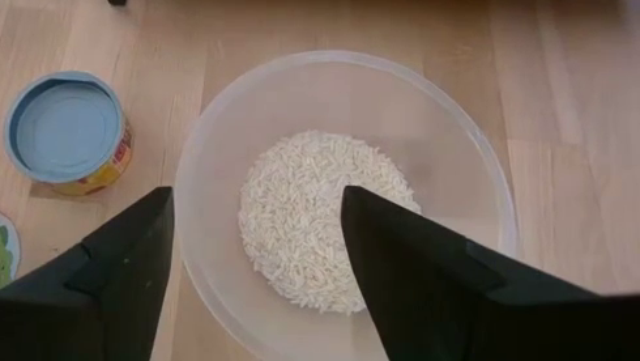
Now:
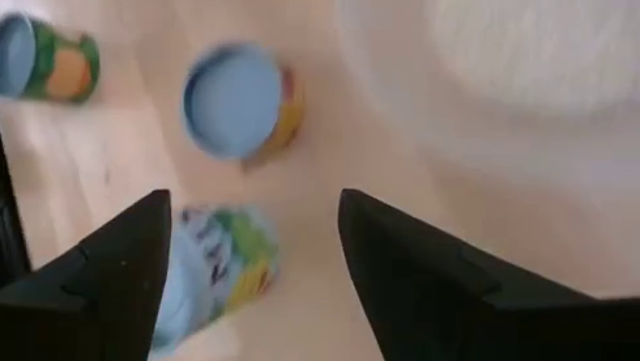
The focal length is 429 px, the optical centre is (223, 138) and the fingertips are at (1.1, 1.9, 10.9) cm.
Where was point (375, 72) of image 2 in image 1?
[191, 188]
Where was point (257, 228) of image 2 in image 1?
[8, 253]
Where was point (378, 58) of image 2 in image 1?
[199, 179]
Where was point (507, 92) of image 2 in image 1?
[264, 260]
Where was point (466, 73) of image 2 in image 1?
[248, 230]
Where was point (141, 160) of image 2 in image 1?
out of view
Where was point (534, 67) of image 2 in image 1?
[289, 254]
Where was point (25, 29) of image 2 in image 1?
out of view
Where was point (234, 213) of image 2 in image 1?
out of view
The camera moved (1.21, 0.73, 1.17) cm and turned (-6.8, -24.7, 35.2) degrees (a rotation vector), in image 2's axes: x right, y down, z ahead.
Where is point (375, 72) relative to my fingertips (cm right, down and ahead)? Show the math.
Match in image 1: (191, 188)
Lens distortion: small
Without the rotation = (191, 188) rotated by (6.8, 24.7, -35.2) degrees = (393, 92)
Parallax in y = 92 − 72 = 20 px
Pixels from centre = 92 − 138 = -46 px
Depth = (focal length × move down − pixels from centre × move ahead) / parallax = (429 × 0.73 − (-46) × 1.17) / 20 = (313.17 − (-53.82)) / 20 = 366.99 / 20 = 18.3 cm
Right of the camera = (x − centre x) × depth / focal length = (375 − 223) × 18.3 / 429 = 6.5 cm
Down from the camera = (y − centre y) × depth / focal length = (72 − 138) × 18.3 / 429 = -2.8 cm
From the fingertips = (right, down, depth) − fingertips = (6.5, -2.8, 18.3) − (1.1, 1.9, 10.9) = (5.4, -4.7, 7.4) cm
If I closed now, would that point be between the fingertips? no
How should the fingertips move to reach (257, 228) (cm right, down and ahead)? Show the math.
Match in image 1: (8, 253)
Lens distortion: small, but the shift is too small to rely on once the turn is undone
Depth ≈ 23.9 cm
Right of the camera = (x − centre x) × depth / focal length = (257 − 223) × 23.9 / 429 = 1.9 cm
Down from the camera = (y − centre y) × depth / focal length = (228 − 138) × 23.9 / 429 = 5.0 cm
From the fingertips = (right, down, depth) − fingertips = (1.9, 5.0, 23.9) − (1.1, 1.9, 10.9) = (0.8, 3.1, 13.0) cm
If I closed now, would that point be between the fingertips? no
